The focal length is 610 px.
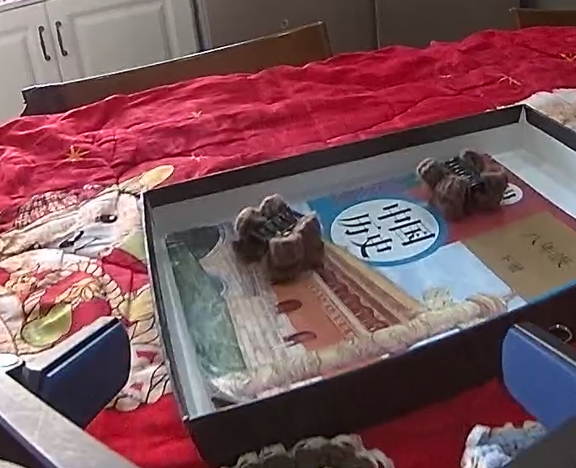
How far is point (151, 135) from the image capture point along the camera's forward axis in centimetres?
59.3

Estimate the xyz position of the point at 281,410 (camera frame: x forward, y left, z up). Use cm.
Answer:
(25.3, 0.3, -7.6)

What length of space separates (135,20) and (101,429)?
1.681 metres

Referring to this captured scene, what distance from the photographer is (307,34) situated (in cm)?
84.9

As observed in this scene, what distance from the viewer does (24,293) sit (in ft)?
1.293

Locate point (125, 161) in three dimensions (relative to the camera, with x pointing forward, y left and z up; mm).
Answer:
(557, 154, 67)

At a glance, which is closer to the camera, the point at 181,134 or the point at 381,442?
the point at 381,442

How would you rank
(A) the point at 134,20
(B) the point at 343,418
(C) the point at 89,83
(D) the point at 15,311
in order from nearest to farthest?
(B) the point at 343,418, (D) the point at 15,311, (C) the point at 89,83, (A) the point at 134,20

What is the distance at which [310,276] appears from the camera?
373mm

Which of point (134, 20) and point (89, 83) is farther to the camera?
point (134, 20)

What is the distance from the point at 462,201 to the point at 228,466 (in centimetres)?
23.3

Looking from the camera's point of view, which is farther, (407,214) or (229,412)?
(407,214)

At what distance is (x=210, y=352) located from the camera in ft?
1.057

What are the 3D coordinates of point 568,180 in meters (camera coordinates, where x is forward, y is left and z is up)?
(0.424, -0.213, 0.038)

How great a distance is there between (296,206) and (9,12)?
1.624 metres

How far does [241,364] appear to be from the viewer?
0.314 meters

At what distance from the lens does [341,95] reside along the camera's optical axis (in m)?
0.620

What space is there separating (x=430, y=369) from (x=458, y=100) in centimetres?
39.4

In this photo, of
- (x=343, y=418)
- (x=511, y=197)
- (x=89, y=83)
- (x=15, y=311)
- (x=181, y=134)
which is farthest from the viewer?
(x=89, y=83)

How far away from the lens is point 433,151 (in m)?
0.466

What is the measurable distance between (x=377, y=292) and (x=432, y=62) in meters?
0.441

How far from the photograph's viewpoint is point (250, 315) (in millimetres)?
348

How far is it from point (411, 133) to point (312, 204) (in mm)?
98
